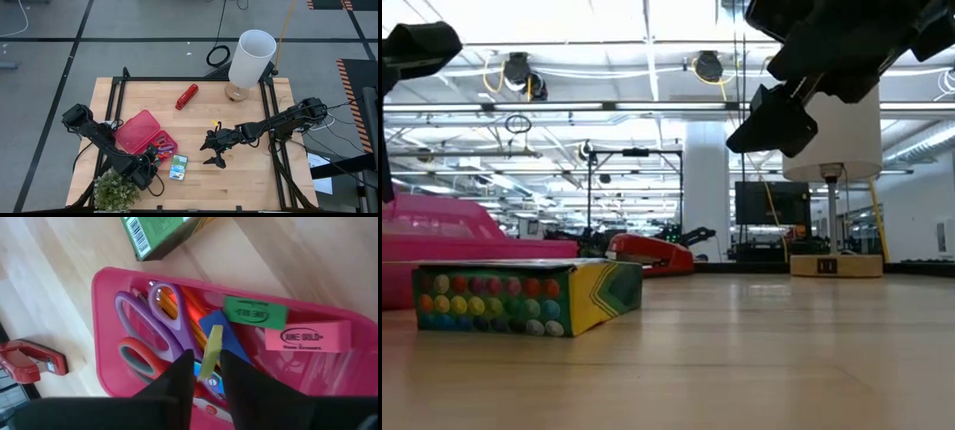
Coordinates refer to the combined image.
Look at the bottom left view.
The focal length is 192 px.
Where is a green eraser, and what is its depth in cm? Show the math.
Location: (254, 313)
Edge pixels: (223, 307), (286, 318)
Size in the image = √((286 − 223)² + (318 − 307)²) = 64 px
Actual size ≈ 4.5 cm
Depth = focal length × actual size / size in the image = 192 × 4.5 / 64 = 13.5 cm
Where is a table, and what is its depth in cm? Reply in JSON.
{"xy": [307, 258], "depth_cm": 12.4}
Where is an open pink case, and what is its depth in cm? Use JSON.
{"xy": [330, 376], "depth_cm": 12.9}
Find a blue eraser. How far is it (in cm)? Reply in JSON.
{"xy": [232, 345], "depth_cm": 14.6}
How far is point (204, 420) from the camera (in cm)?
18.7
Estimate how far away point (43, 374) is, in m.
0.397
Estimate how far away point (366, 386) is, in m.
0.118
